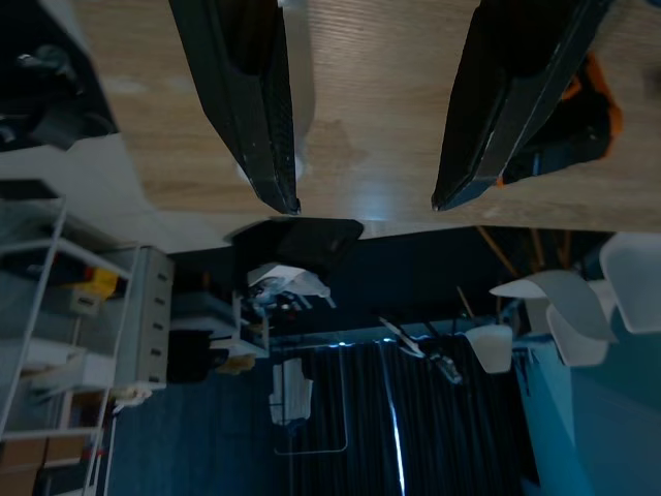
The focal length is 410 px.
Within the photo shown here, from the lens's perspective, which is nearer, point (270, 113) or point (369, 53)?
point (270, 113)

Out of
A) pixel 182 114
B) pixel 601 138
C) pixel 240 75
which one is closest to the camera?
pixel 240 75

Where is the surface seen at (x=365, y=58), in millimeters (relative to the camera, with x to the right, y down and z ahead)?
(24, -134, 276)

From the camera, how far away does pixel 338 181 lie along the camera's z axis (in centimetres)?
42.2

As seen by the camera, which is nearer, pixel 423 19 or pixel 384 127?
pixel 423 19

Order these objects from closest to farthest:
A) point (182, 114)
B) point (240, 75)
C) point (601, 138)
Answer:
1. point (240, 75)
2. point (601, 138)
3. point (182, 114)

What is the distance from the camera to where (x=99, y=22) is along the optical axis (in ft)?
0.788

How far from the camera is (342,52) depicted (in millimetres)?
270

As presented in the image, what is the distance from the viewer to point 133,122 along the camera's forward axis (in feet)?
1.063

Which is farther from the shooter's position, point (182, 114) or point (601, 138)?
point (182, 114)

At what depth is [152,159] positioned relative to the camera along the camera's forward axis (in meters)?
0.371

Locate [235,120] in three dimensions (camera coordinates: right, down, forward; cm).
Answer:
(-1.6, -2.3, 7.0)

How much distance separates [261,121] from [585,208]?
0.554 metres

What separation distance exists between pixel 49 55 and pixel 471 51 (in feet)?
3.717

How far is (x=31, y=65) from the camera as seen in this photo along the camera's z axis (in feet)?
3.007

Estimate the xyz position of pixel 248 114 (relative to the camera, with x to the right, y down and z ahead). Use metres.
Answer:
(-0.014, -0.024, 0.070)

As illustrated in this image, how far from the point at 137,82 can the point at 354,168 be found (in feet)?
0.656

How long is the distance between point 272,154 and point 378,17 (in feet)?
0.703

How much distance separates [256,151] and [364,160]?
323mm

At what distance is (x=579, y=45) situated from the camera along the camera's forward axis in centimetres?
6.2

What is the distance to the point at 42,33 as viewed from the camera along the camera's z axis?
87.7 cm

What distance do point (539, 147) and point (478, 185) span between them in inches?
7.62

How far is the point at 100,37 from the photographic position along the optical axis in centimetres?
25.0
